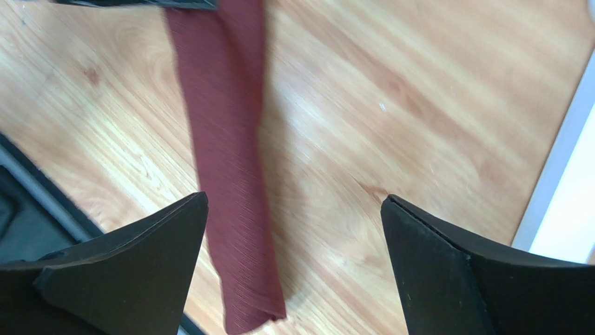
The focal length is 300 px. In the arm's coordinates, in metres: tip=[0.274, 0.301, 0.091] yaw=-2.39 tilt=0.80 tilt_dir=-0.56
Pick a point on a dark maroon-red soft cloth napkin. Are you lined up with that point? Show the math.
Dark maroon-red soft cloth napkin: at (217, 37)
Where the gripper would land if lowered vertically: (320, 177)
Error right in the picture ≈ -0.073 m
Error up in the picture ≈ 0.102 m
Picture right, in the arm's axes = (cos(yaw), sin(yaw)) = (cos(-2.39), sin(-2.39)) = (-0.731, -0.683)
Picture up, in the arm's axes = (-sin(yaw), cos(yaw)) = (0.683, -0.731)
Move = error right × picture right + error up × picture up = -0.073 × (-0.731, -0.683) + 0.102 × (0.683, -0.731) = (0.123, -0.025) m
Goal = tip + move = (0.274, 0.301) + (0.123, -0.025) = (0.397, 0.276) m
Distance to move = √(0.123² + (-0.025)²) = 0.126 m
Lined up (within 0.02 m)? 0.126 ≥ 0.02, so no
